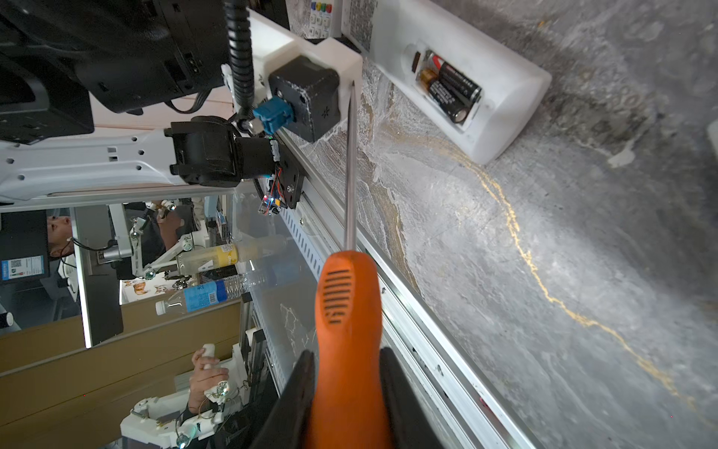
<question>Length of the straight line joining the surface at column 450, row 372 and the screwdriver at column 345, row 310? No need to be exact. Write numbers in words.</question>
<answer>Seventeen centimetres</answer>
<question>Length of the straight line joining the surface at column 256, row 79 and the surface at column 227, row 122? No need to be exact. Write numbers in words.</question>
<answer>Twenty-seven centimetres</answer>
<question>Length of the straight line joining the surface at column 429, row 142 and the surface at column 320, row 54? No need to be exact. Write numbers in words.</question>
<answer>Ten centimetres</answer>
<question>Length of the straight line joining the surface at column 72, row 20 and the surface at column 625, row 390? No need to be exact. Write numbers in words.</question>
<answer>Thirty-one centimetres</answer>
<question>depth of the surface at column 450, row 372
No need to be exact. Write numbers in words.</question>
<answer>Twenty centimetres</answer>
